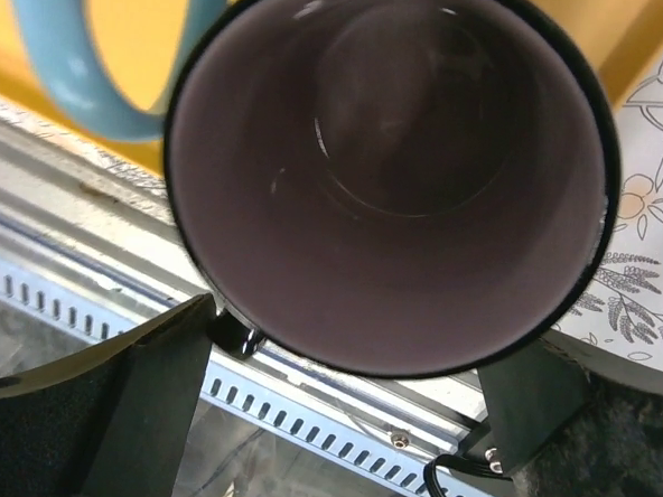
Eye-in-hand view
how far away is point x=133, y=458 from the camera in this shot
It's roughly 9.3cm from the lens.
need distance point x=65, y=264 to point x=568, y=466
Close to 26.1cm.
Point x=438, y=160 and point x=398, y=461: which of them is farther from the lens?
Point x=398, y=461 lies farther out.
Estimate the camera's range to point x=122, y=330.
That's 26.8cm.
